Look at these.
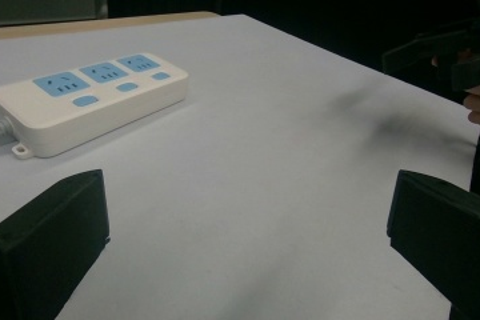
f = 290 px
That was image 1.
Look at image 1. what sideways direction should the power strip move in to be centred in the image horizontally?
right
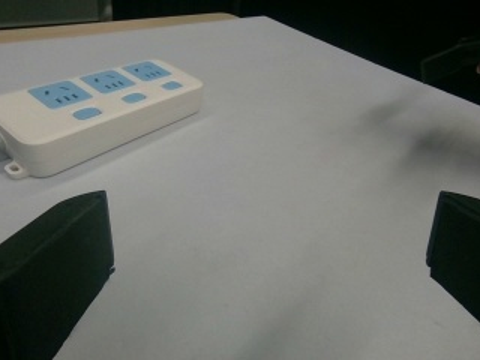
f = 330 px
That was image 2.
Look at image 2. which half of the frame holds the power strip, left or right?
left
